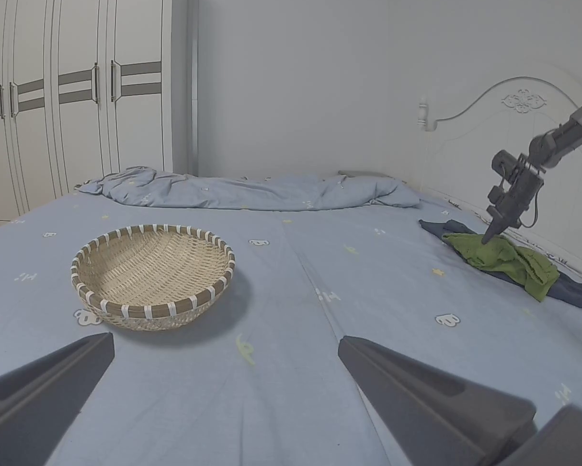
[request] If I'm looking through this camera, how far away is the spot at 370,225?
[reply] approximately 858 mm
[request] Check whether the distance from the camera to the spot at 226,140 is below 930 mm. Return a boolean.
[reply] false
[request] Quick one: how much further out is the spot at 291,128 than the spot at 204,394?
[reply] approximately 1571 mm
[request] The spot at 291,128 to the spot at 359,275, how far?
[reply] approximately 1553 mm
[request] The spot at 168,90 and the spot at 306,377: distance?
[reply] approximately 1412 mm
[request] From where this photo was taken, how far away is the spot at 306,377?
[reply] approximately 294 mm
